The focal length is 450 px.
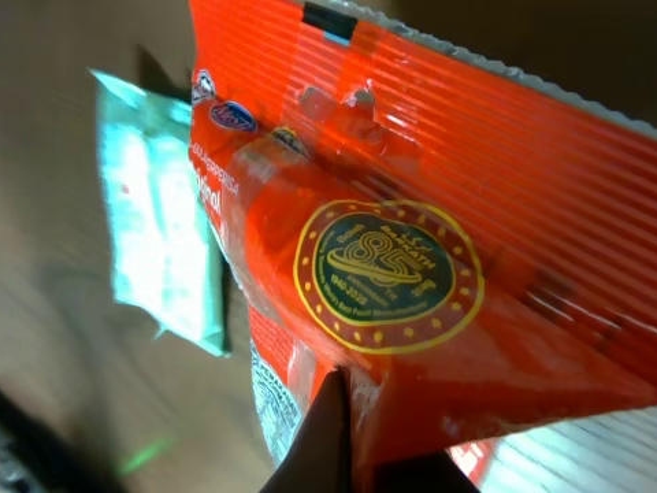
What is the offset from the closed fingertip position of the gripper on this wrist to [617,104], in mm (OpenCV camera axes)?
(76, -75, 25)

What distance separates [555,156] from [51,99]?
300mm

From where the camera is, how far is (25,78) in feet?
0.97

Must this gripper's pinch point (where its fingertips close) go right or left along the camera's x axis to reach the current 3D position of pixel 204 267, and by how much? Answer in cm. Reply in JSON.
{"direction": "left", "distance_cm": 6.2}

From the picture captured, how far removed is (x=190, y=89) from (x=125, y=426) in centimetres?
25.6

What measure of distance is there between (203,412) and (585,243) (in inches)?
9.70

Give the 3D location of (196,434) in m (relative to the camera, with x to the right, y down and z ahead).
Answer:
(-0.083, 0.118, 0.284)

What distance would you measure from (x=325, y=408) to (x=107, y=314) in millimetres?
281

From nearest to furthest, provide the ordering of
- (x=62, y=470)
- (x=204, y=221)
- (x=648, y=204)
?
(x=648, y=204), (x=204, y=221), (x=62, y=470)

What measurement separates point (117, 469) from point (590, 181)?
40.0 cm

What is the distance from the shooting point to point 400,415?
69 mm

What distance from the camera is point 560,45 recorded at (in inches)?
4.90

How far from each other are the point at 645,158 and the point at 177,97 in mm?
200

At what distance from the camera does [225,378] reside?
25.3 centimetres

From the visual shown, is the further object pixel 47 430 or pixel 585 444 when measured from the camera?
pixel 47 430

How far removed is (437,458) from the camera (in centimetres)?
6.0

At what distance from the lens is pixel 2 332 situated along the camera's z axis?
0.43 meters

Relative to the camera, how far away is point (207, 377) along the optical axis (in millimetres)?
262

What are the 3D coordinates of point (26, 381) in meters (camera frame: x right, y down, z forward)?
(-0.278, 0.125, 0.424)

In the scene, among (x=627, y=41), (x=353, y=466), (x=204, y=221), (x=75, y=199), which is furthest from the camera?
(x=75, y=199)

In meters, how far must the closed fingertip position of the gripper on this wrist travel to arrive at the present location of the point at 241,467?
0.20

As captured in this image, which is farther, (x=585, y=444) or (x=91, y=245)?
(x=91, y=245)

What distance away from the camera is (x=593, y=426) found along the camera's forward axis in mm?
145

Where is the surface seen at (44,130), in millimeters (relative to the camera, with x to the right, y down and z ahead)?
(-184, -75, 297)

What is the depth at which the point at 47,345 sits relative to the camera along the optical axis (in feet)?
1.25

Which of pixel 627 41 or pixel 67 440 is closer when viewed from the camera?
pixel 627 41

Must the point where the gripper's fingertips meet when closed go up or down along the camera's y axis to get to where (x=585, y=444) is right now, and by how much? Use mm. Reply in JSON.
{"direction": "down", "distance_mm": 34}
